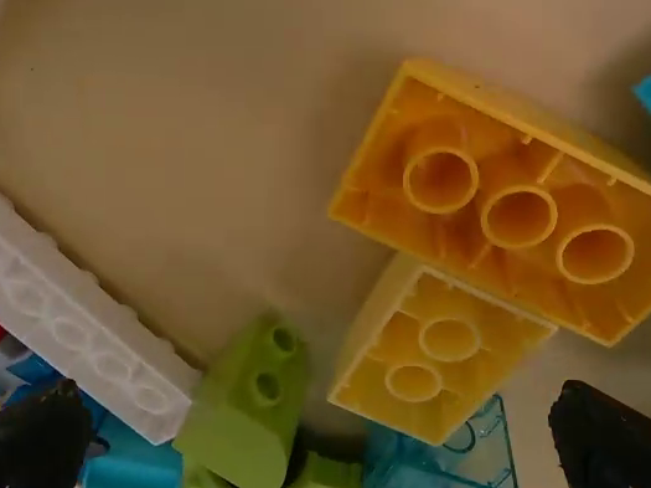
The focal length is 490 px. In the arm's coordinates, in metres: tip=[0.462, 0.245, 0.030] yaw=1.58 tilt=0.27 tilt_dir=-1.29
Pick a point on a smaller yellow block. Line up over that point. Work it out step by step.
Smaller yellow block: at (464, 383)
Where the gripper would land: (357, 281)
Offset right in the picture ≈ 0.029 m
Offset up in the picture ≈ -0.011 m
Picture right, in the arm's axes = (cos(yaw), sin(yaw)) = (cos(1.58), sin(1.58)) = (-0.009, 1.000)
Picture up, in the arm's axes = (-sin(yaw), cos(yaw)) = (-1.000, -0.009)
Move = offset right × picture right + offset up × picture up = 0.029 × (-0.009, 1.000) + (-0.011) × (-1.000, -0.009) = (0.011, 0.029) m
Goal = tip + move = (0.462, 0.245) + (0.011, 0.029) = (0.473, 0.274) m
Length of the move = √(0.011² + 0.029²) = 0.031 m
Lined up before moving (within 0.02 m)? 0.031 ≥ 0.02, so no
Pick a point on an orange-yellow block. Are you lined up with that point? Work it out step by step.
Orange-yellow block: at (491, 240)
Where the gripper would land: (357, 281)
Offset right in the picture ≈ 0.028 m
Offset up in the picture ≈ 0.031 m
Picture right, in the arm's axes = (cos(yaw), sin(yaw)) = (cos(1.58), sin(1.58)) = (-0.009, 1.000)
Picture up, in the arm's axes = (-sin(yaw), cos(yaw)) = (-1.000, -0.009)
Move = offset right × picture right + offset up × picture up = 0.028 × (-0.009, 1.000) + 0.031 × (-1.000, -0.009) = (-0.031, 0.028) m
Goal = tip + move = (0.462, 0.245) + (-0.031, 0.028) = (0.431, 0.273) m
Length of the move = √((-0.031)² + 0.028²) = 0.042 m
Lined up (within 0.02 m)? 0.042 ≥ 0.02, so no
